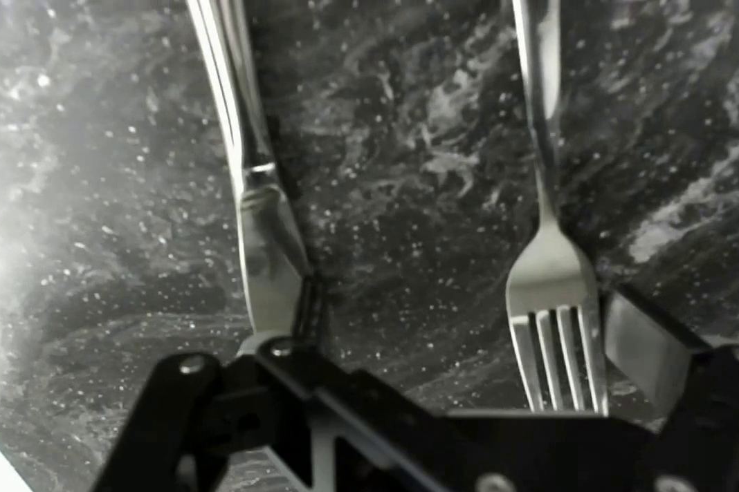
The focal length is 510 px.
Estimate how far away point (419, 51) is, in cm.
12.2
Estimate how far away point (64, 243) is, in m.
0.16
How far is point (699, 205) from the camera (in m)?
0.14
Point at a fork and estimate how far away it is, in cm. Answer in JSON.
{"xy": [550, 284], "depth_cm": 14.9}
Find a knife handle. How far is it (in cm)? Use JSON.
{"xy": [252, 142], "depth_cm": 13.3}
